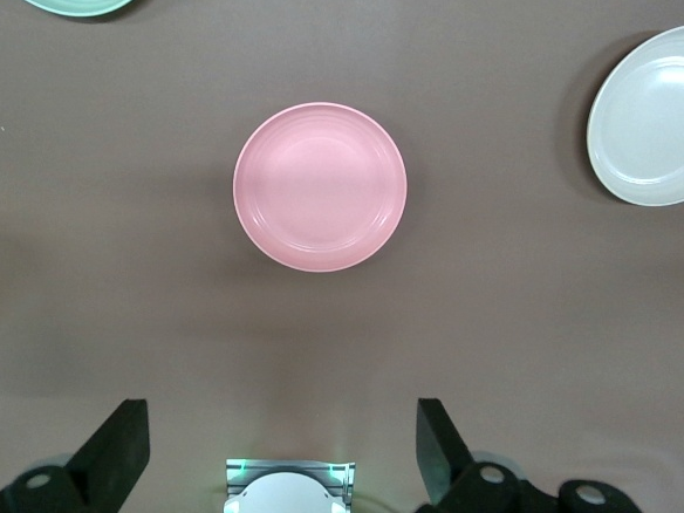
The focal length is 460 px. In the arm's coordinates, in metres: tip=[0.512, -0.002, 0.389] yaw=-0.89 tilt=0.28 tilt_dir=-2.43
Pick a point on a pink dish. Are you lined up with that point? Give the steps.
Pink dish: pixel (319, 185)
Spot straight below the gripper: (299, 169)
Offset right in the picture ≈ 0.023 m
Offset up in the picture ≈ -0.019 m
Picture right, in the arm's axes = (cos(yaw), sin(yaw)) = (cos(-0.89), sin(-0.89)) = (0.629, -0.777)
Picture up, in the arm's axes = (-sin(yaw), cos(yaw)) = (0.777, 0.629)
Move = offset right · picture right + offset up · picture up = 0.023 · (0.629, -0.777) + (-0.019) · (0.777, 0.629) = (0.000, -0.030) m
Target = tip + move = (0.512, -0.002) + (0.000, -0.030) = (0.512, -0.032) m
Distance to move = √(0.000² + (-0.030)²) = 0.030 m
Lined up (within 0.02 m)? 0.030 ≥ 0.02, so no
